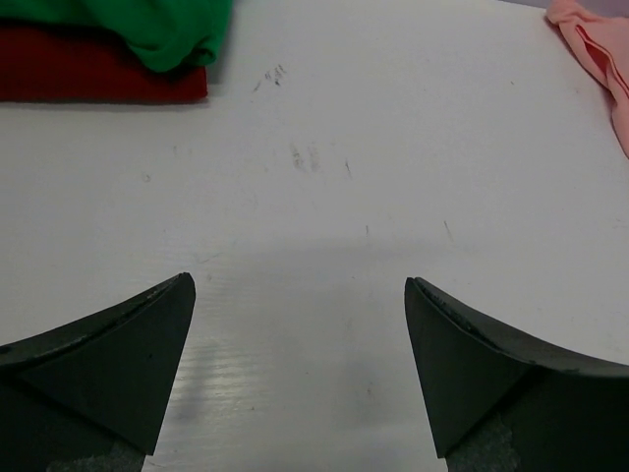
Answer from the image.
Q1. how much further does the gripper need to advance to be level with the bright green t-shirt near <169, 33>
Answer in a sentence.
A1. Ignoring sideways offset, the bright green t-shirt near <169, 33> is ahead of the fingertips along the gripper's axis by 173 mm.

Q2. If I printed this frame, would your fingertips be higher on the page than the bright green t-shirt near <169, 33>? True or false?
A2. False.

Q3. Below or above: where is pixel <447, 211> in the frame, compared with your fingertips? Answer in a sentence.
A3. In the frame, pixel <447, 211> is above the fingertips.

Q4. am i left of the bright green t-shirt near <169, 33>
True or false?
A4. false

